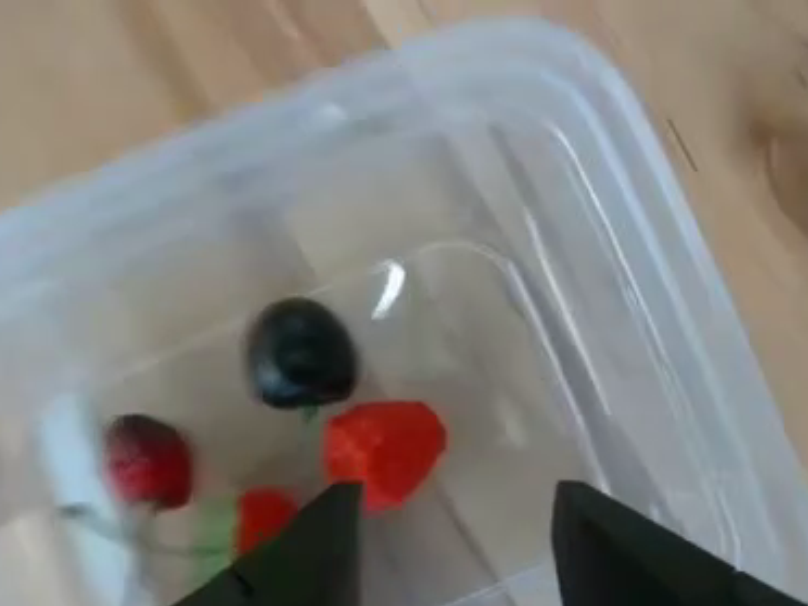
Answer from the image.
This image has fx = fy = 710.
If the red strawberry at (144, 444) rolls and bumps the dark round berry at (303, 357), does the dark round berry get pushed left or right as the camera sees it?
a: left
b: right
b
After turning this image a quarter turn counterclockwise, is the red strawberry at (144, 444) below or above the dark round berry?
a: below
b: above
a
